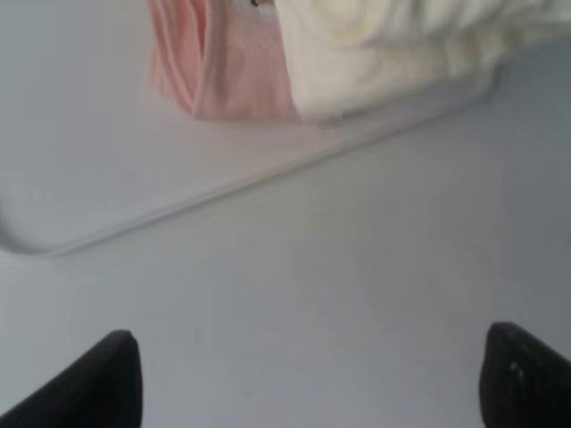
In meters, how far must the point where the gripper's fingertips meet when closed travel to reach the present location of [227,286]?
0.20

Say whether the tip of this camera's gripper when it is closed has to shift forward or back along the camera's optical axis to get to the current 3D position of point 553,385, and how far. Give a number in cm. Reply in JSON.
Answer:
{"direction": "back", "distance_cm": 3.1}

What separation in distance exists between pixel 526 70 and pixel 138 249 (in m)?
0.31

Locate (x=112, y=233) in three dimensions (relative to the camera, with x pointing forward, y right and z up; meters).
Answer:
(0.310, -0.101, -0.009)

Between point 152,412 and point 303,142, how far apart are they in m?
0.18

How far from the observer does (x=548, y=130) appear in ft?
1.33

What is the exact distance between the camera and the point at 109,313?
0.30 m

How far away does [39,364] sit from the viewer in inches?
11.25

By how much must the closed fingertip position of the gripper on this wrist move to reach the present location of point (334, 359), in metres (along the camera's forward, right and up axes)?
(0.202, 0.023, -0.055)

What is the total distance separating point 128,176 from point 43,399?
242 millimetres

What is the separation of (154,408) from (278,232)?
12.2 centimetres

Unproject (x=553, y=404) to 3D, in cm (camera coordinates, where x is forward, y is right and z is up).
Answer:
(9.3, 4.5, -3.2)

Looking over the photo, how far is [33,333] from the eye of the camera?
0.29 m

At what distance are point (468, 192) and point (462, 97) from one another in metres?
0.07

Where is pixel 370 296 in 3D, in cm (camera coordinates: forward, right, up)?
(34.1, 5.1, -5.0)

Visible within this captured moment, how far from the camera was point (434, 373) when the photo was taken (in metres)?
0.34

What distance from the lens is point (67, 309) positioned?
0.969 ft

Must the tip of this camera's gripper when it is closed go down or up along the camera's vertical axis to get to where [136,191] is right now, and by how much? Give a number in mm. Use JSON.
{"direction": "up", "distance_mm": 46}

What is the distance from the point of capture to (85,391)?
0.306 ft

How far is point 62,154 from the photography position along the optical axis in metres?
0.31

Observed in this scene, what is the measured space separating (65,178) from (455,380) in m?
0.27

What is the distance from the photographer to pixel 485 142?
1.276 ft
